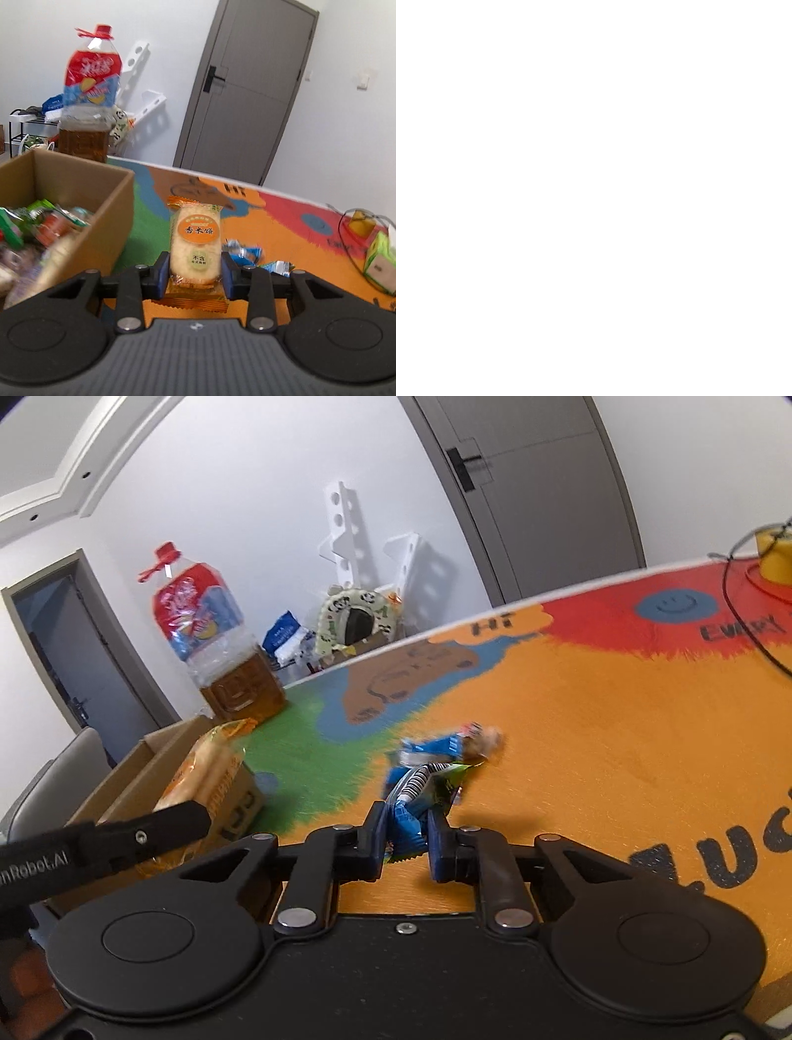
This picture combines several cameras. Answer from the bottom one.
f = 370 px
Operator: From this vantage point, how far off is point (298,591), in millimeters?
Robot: 1921 mm, roughly.
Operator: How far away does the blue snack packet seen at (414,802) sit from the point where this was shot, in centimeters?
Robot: Approximately 13.1 cm.
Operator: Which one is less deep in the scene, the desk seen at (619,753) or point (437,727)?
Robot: The desk seen at (619,753) is nearer the lens.
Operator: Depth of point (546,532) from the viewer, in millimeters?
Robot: It's about 1515 mm away.
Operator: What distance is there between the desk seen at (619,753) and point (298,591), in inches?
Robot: Looks like 79.7 in.
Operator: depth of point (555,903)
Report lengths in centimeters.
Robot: Its depth is about 7.0 cm.
